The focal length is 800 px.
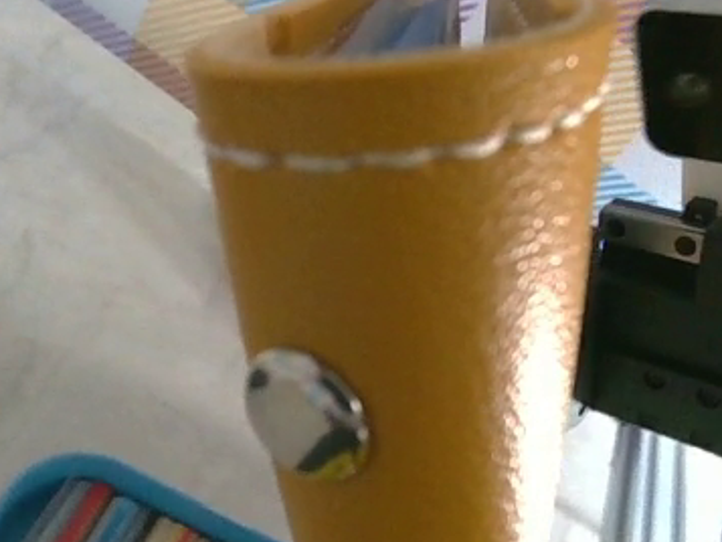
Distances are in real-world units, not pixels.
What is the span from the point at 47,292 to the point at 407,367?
50.4 centimetres

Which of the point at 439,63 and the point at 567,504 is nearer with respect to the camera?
the point at 439,63

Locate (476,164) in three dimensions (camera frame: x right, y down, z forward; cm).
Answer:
(0.6, -0.5, 4.0)

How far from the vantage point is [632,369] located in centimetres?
22.1

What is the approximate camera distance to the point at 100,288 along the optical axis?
0.533 m

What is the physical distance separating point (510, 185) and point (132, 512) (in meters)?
0.390

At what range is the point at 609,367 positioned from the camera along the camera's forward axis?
226mm

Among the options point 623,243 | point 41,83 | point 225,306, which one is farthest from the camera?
point 41,83

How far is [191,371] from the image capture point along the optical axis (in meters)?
0.518

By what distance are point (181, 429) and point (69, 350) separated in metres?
0.080

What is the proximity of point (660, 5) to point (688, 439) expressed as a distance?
0.397 ft

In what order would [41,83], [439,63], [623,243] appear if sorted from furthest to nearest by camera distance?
[41,83]
[623,243]
[439,63]

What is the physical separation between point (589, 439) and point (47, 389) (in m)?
0.449

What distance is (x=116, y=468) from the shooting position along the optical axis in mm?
391

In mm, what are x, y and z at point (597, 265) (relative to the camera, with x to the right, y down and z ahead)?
(68, -1, 223)

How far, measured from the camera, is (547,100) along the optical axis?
0.134 feet

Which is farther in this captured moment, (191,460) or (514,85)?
(191,460)

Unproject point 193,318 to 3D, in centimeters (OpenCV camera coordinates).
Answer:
(-11.3, 3.3, 55.4)

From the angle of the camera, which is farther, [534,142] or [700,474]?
[700,474]

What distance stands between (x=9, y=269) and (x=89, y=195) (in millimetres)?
105

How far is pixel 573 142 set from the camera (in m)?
0.043

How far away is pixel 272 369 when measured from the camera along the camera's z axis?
45 millimetres

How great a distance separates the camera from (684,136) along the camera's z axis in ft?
0.585
